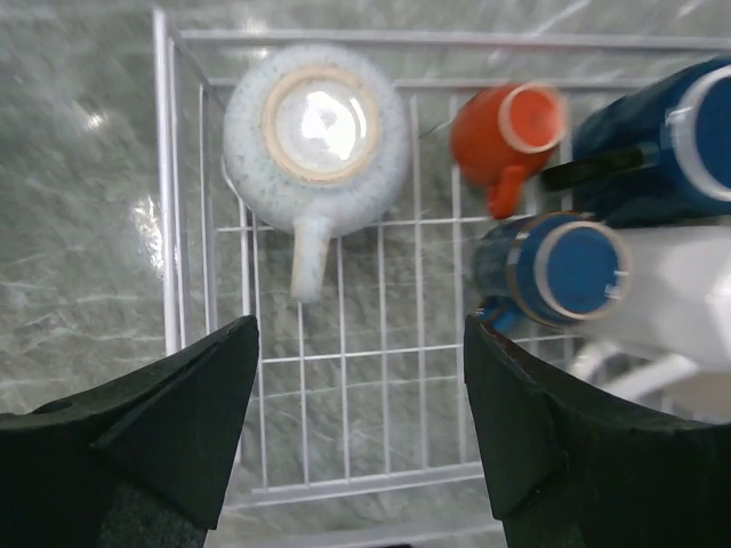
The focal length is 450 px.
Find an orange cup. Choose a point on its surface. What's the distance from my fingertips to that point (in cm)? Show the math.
Where the fingertips would meet: at (358, 327), depth ≈ 14.9 cm
Orange cup: at (508, 128), depth ≈ 24.4 cm
Forward = object depth − fingertip depth = 24.4 − 14.9 = 9.5 cm
Right of the fingertips ≈ 7.9 cm
Down from the fingertips ≈ -9.7 cm
Total distance = √(forward² + right² + down²) = √(9.5² + 7.9² + (-9.7)²) = 15.7 cm
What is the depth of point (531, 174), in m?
0.265
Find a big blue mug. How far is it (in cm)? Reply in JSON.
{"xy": [554, 268], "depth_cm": 22.4}
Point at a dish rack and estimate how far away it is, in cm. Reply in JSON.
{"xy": [458, 90], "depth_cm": 30.7}
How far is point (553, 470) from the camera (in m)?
0.072
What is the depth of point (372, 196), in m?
0.212
